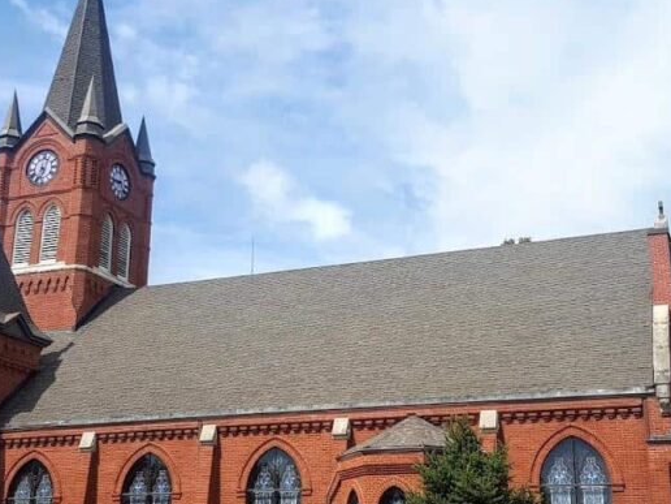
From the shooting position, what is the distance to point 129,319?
1465 inches

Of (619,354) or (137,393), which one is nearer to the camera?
(619,354)

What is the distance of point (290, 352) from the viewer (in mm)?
31457

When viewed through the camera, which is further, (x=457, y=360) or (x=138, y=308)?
(x=138, y=308)

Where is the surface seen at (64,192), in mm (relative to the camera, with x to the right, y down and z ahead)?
(-10787, -2370, 40261)

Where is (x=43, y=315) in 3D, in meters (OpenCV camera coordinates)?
(-11.18, 2.45, 38.61)

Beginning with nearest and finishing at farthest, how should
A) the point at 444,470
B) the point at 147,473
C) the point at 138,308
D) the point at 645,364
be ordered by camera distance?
the point at 444,470 → the point at 645,364 → the point at 147,473 → the point at 138,308

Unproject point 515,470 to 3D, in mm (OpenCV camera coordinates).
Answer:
(4549, 5518, 25246)

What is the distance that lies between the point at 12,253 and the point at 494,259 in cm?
1964

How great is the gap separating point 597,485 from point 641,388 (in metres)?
2.61

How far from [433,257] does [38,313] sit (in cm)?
1555

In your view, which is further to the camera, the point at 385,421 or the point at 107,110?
the point at 107,110

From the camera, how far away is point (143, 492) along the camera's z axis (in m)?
30.2

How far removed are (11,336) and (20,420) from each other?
3.12 metres

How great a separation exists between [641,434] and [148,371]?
16.0m

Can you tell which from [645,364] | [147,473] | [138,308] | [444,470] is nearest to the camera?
[444,470]

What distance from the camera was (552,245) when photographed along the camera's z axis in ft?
107

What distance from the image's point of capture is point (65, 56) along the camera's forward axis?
44024 millimetres

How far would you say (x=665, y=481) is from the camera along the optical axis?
23385 mm

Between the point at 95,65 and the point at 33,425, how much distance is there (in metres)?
18.0

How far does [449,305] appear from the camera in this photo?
31.1 meters

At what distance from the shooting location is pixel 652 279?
1100 inches

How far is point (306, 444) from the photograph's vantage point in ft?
92.3
